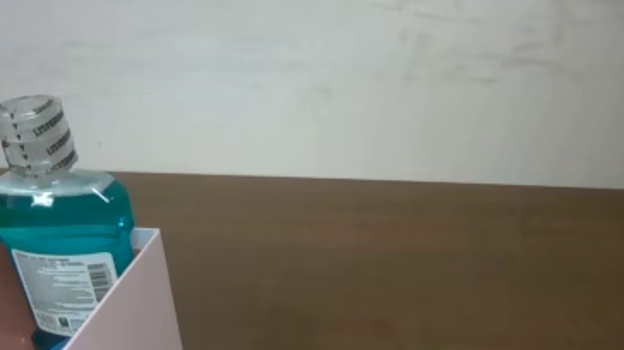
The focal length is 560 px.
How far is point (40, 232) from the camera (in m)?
0.285
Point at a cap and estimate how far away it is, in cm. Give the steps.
Location: (33, 127)
Endpoints: (24, 96), (45, 172)
Size in the image = √((45 - 24)² + (172 - 96)²) = 79 px
Real size ≈ 3.8 cm
Distance = focal length × real size / size in the image = 560 × 3.8 / 79 = 26.9 cm
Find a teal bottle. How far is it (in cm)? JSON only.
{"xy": [59, 217], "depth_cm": 28.1}
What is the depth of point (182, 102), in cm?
61.3
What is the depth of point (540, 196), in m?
0.583
